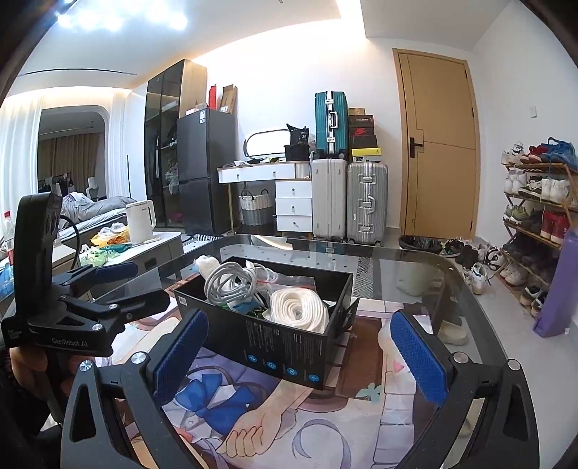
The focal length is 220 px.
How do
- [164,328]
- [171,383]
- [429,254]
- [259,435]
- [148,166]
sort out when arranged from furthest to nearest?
1. [148,166]
2. [429,254]
3. [164,328]
4. [259,435]
5. [171,383]

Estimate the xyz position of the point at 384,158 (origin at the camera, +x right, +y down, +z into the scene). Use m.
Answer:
(0.874, -0.940, 2.039)

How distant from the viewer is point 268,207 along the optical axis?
220.7 cm

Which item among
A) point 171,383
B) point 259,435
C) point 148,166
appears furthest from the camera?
point 148,166

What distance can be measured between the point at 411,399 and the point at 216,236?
7.958 ft

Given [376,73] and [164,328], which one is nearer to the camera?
[164,328]

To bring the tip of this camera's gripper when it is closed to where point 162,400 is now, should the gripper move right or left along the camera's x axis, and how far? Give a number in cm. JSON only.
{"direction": "left", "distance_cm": 4.8}

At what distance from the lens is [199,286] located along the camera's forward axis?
255 mm

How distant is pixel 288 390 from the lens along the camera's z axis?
7.16 inches

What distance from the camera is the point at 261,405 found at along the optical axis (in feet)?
0.54

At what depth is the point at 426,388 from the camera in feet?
0.20

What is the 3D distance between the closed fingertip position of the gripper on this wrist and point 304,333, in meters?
0.04

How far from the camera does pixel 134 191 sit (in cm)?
261.2

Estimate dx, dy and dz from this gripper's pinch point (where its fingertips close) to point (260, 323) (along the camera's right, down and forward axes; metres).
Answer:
(-0.034, 0.026, 0.049)

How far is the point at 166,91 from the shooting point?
77.82 inches

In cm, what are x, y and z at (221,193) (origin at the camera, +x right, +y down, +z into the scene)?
(-87.0, -62.0, 229.7)

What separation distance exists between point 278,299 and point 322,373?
87 millimetres

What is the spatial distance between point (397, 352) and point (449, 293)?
0.20m

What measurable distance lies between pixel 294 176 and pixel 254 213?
0.55 meters

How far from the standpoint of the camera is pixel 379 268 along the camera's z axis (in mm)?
464

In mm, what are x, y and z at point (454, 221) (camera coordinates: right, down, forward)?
(1712, -311, 2003)

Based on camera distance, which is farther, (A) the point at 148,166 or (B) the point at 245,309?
(A) the point at 148,166

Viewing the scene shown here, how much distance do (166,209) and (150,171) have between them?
2.023 ft

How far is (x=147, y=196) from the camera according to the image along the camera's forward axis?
2.58 meters

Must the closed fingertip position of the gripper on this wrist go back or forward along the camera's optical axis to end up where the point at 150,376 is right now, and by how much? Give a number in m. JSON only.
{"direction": "back", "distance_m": 0.076}

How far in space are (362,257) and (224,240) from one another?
1.410ft
